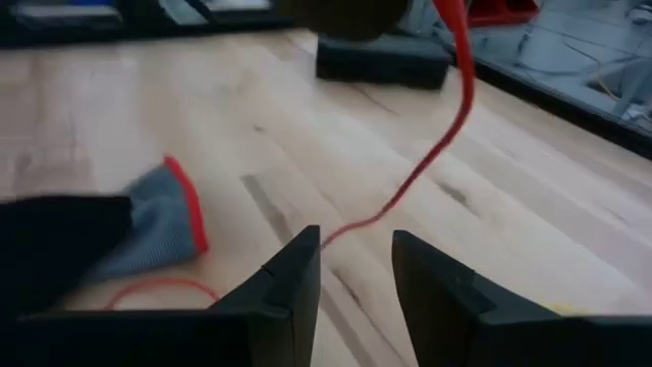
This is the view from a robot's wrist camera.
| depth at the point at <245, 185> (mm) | 235 |
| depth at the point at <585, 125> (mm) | 353 |
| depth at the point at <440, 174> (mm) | 265 |
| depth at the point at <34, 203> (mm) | 181 |
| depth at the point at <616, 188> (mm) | 274 |
